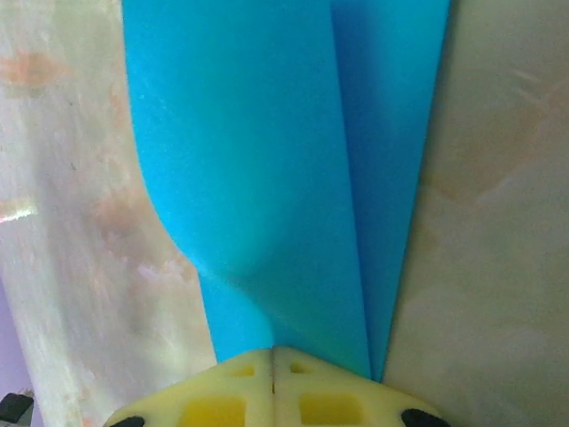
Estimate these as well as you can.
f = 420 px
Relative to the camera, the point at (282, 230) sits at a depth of 7.2 cm.
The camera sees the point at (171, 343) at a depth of 14.6 cm.
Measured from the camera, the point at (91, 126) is 15.4 cm away.
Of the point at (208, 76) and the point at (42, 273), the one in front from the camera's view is the point at (208, 76).
